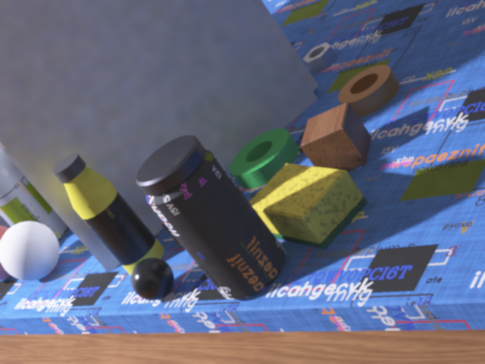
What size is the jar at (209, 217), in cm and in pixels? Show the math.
True size ~ 14.5 cm
Endpoints: (158, 148), (263, 289)
Apparent size = sqrt((263 - 158)**2 + (289 - 148)**2) = 176 px
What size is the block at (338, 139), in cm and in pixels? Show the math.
True size ~ 6.2 cm
Endpoints: (306, 155), (365, 128)
Apparent size = sqrt((365 - 306)**2 + (155 - 128)**2) = 65 px
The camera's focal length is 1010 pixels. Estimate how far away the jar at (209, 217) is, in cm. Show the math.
Depth = focal length * true size / apparent size = 1010 * 14.5 / 176 = 83.2 cm
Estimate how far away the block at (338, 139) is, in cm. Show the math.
Depth = focal length * true size / apparent size = 1010 * 6.2 / 65 = 96.3 cm
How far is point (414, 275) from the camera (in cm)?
73.9
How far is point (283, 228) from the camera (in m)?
0.87
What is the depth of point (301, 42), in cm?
124.9
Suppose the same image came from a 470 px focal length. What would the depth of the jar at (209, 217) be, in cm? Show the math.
Depth = focal length * true size / apparent size = 470 * 14.5 / 176 = 38.7 cm
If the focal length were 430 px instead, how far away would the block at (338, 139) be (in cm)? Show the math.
Depth = focal length * true size / apparent size = 430 * 6.2 / 65 = 41.0 cm
